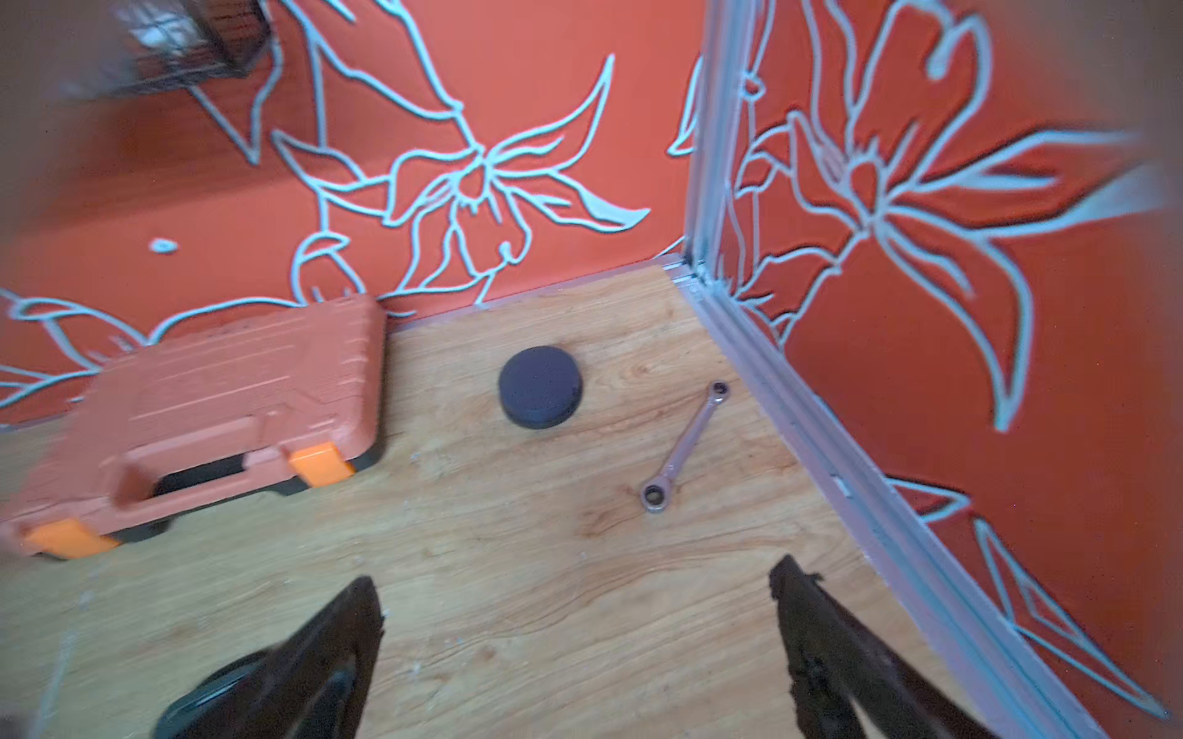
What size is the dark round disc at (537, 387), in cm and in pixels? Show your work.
Real size ≈ 7.8 cm
Edge pixels: (500, 392), (582, 382)
Size in pixels = √((582 - 500)² + (392 - 382)²) = 83 px
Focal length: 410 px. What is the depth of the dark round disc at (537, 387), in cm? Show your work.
Depth = focal length × real size / size in pixels = 410 × 7.8 / 83 = 38.5 cm
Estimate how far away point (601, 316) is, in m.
0.484
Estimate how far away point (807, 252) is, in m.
0.380
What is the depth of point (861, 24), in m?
0.280
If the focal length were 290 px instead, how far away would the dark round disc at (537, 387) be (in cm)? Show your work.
Depth = focal length × real size / size in pixels = 290 × 7.8 / 83 = 27.3 cm
